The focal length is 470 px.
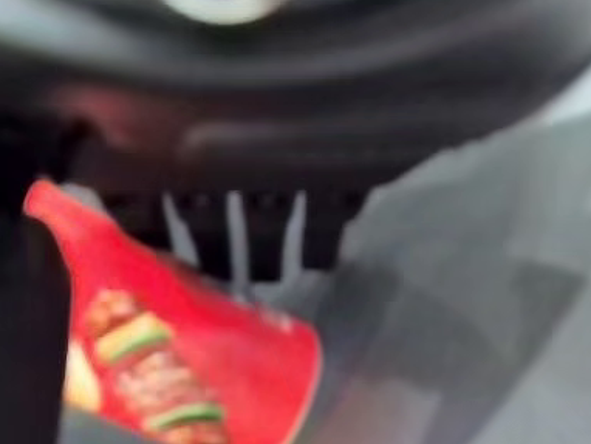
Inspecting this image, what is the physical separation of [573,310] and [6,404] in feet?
0.32

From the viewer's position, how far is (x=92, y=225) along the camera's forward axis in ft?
0.40

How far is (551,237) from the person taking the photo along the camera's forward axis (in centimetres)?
10.0

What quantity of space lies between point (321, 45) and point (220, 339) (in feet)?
0.31

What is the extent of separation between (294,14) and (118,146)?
29mm

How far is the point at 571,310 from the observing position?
0.09 metres

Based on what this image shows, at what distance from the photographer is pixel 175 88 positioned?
55 millimetres

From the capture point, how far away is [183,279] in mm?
127

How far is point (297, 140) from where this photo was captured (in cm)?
6.5

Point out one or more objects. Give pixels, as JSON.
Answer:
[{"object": "red snack packet", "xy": [195, 370]}]

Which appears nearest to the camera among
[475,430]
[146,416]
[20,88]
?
[20,88]

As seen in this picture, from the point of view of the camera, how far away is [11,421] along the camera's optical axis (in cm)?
6.3

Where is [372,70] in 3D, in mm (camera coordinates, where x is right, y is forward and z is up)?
(8, 56, 17)

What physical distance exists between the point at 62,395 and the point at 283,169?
5.4cm

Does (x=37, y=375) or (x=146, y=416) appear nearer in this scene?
(x=37, y=375)

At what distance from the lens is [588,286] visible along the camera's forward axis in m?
0.09

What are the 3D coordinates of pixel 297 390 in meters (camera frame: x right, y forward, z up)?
(0.001, 0.128, -0.048)

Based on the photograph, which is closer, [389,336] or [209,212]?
[209,212]
